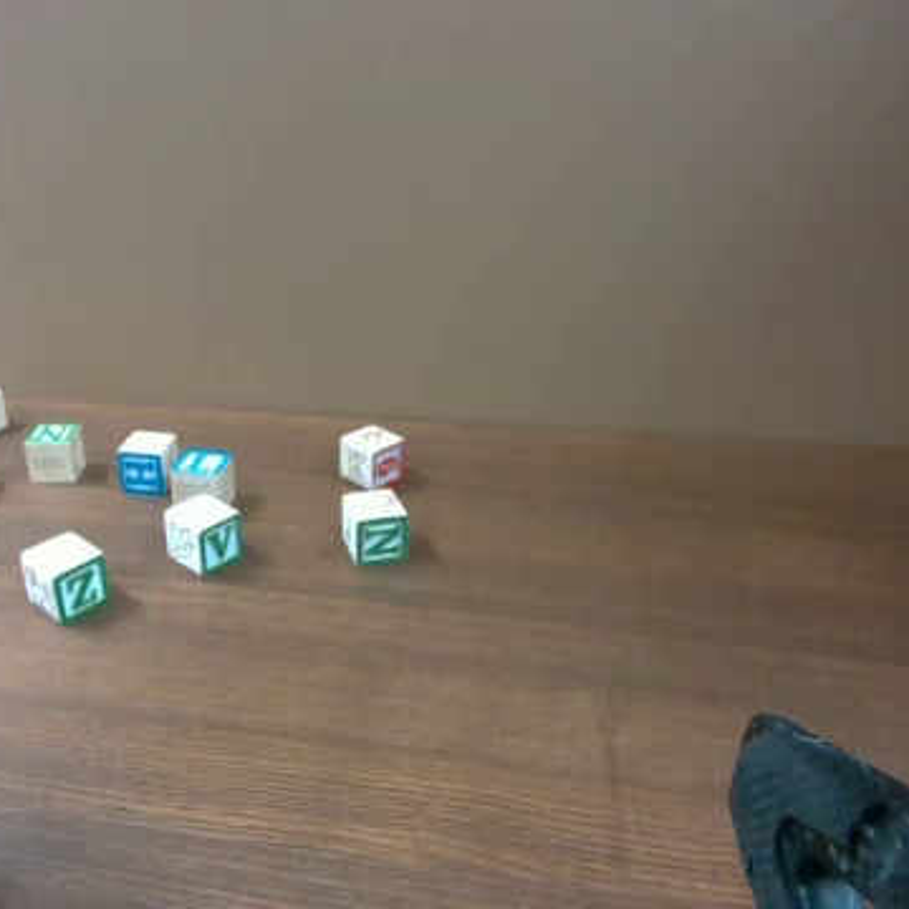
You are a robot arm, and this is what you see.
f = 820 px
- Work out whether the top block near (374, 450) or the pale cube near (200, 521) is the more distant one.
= top block
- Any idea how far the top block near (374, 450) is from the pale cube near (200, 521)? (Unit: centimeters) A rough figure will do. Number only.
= 13
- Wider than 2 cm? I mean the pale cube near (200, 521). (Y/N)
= Y
